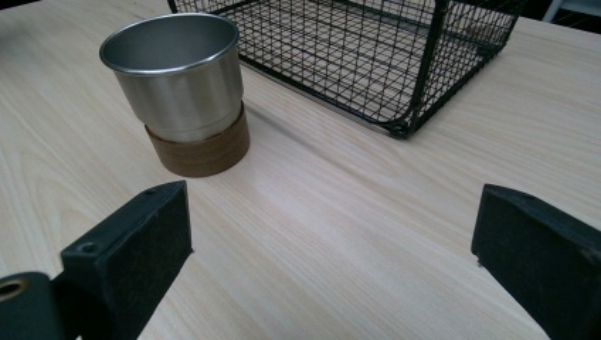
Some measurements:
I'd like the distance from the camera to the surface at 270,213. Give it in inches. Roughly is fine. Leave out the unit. 8
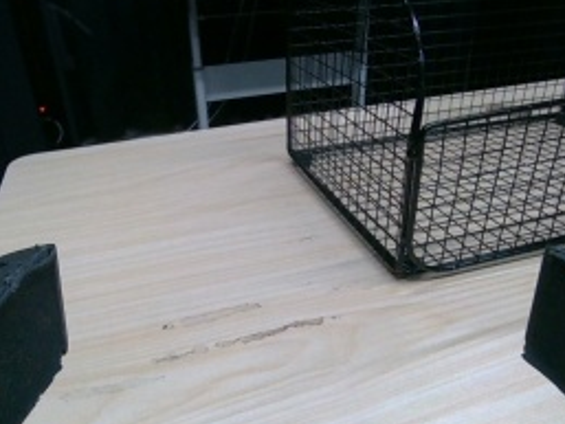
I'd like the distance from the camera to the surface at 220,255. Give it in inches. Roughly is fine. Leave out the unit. 13
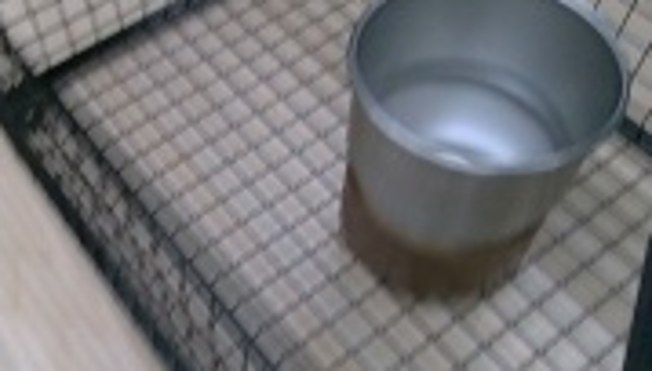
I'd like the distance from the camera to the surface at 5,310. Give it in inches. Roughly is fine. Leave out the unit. 11
